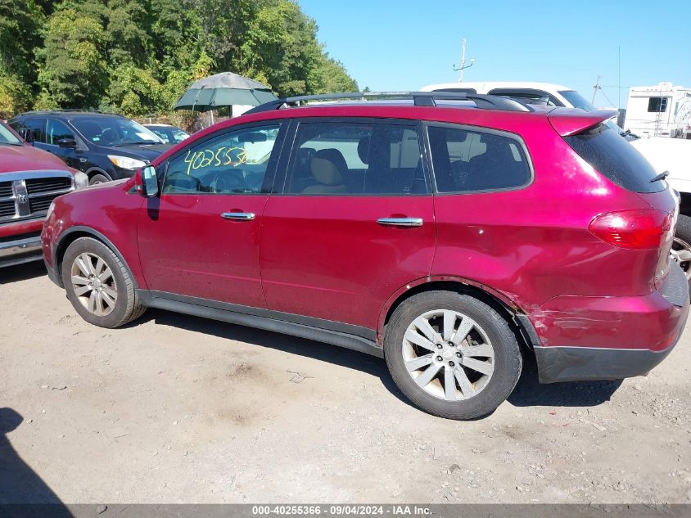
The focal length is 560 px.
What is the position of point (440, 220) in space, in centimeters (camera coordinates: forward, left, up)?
(314, -53, 21)

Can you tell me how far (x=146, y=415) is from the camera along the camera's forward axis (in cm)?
342

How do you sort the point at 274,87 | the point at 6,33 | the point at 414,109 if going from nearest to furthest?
the point at 414,109, the point at 6,33, the point at 274,87

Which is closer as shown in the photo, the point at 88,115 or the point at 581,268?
the point at 581,268

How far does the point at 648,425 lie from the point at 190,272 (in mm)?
3158

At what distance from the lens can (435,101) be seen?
3.51 meters

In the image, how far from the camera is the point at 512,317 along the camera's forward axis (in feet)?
10.2

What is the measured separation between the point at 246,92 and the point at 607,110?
15.3m

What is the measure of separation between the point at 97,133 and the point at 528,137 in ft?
26.9

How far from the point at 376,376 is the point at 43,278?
4.19m

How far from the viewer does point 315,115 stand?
145 inches

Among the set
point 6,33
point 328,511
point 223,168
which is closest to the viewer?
point 328,511

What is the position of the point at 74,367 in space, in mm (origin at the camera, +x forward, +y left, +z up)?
(4037, 1941, -775)

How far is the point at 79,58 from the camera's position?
28.2m

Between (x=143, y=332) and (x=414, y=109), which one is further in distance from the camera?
(x=143, y=332)

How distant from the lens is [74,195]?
15.6ft

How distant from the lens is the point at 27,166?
610cm

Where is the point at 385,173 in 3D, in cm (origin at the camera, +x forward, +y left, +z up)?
(339, -24, 52)

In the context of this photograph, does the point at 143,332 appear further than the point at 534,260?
Yes

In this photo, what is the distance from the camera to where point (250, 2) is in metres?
38.9

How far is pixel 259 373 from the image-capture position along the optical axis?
3.96 metres

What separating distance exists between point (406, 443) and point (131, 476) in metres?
1.46

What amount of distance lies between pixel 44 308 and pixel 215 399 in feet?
8.31
